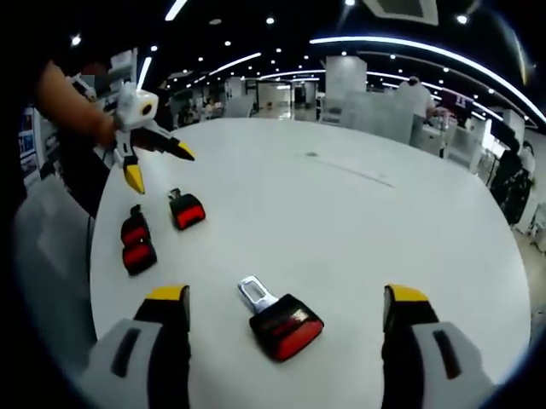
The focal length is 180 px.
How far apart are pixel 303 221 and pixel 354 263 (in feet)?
0.33

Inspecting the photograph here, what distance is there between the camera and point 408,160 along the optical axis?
520 millimetres

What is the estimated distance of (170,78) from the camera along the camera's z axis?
4302 mm

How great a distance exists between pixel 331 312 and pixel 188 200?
25.9cm

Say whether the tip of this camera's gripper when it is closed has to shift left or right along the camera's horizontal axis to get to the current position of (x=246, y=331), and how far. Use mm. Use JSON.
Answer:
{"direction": "left", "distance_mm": 34}

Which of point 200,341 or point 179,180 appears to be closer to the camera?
point 200,341

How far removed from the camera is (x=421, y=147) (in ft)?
5.92

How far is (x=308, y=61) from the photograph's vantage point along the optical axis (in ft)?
15.64

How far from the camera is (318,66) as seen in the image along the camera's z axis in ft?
15.75

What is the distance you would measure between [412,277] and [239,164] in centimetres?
45.9

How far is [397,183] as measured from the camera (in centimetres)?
36.5

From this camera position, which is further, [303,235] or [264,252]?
[303,235]

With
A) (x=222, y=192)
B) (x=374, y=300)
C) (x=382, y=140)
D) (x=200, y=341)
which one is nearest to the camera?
(x=200, y=341)

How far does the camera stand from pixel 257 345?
0.12 m

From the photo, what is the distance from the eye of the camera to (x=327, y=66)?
4.03 m

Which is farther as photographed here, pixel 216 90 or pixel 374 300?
pixel 216 90

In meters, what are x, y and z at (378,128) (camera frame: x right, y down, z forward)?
(0.560, -0.458, 0.835)

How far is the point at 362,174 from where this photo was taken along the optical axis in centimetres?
40.2

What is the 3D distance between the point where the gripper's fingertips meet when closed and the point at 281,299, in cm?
2.1

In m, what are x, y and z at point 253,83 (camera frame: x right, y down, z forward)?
(-0.938, -4.616, 5.373)

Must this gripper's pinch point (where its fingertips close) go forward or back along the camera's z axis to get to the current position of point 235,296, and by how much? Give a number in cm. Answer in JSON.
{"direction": "forward", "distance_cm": 4.2}

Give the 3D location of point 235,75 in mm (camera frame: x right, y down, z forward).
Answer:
(-1722, -5192, 5418)

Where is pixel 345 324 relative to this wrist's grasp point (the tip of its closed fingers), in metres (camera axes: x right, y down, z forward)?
(0.059, 0.048, 0.012)

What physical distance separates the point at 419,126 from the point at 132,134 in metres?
2.82

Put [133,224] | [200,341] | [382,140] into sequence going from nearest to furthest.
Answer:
[200,341] < [133,224] < [382,140]

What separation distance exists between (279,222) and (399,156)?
58.4cm

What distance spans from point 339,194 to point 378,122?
2.687ft
